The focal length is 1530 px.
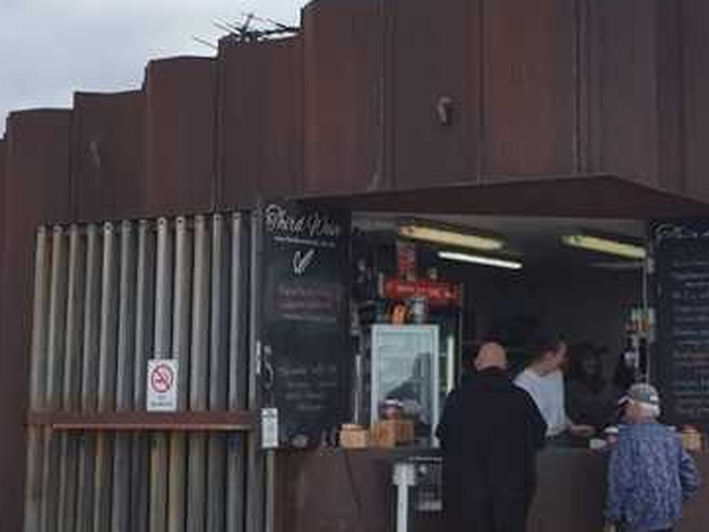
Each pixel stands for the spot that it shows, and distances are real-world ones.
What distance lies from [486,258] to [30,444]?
3.96 meters

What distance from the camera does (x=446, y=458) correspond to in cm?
881

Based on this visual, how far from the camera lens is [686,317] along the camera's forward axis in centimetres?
971

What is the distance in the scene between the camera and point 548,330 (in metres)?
13.2

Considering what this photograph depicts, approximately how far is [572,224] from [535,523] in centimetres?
221

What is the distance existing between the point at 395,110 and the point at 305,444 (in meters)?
2.03

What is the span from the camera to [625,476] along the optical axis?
8867 millimetres

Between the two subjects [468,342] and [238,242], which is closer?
[238,242]

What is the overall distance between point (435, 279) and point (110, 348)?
7.88ft

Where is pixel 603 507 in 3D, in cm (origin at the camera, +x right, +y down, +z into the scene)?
(151, 146, 933)

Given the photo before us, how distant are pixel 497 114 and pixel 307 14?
1.47 meters

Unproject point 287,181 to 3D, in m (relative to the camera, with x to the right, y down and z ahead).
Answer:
(-0.40, -0.51, 9.22)

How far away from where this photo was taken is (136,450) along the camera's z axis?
373 inches

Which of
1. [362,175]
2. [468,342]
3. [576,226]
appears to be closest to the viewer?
[362,175]

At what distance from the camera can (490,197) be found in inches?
355

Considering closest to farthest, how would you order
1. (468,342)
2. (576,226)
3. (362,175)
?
(362,175) < (576,226) < (468,342)

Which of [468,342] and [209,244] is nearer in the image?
[209,244]

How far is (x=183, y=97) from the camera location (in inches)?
379

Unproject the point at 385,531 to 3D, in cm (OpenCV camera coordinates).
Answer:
(19, 158, 918)

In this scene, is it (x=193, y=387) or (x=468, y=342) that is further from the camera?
(x=468, y=342)

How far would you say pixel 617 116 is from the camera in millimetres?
8390

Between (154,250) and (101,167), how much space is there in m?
0.77

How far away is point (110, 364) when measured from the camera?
965 centimetres
